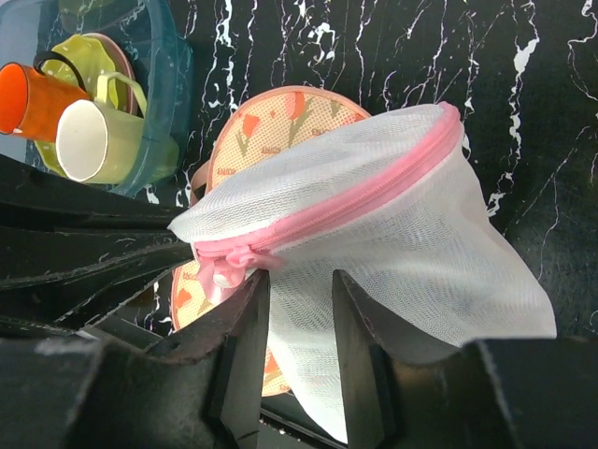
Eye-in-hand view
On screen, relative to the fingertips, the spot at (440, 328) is lower.
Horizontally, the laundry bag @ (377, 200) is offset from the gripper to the right.
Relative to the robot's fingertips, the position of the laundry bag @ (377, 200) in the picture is higher.
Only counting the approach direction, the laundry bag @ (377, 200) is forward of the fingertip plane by 1.6cm.
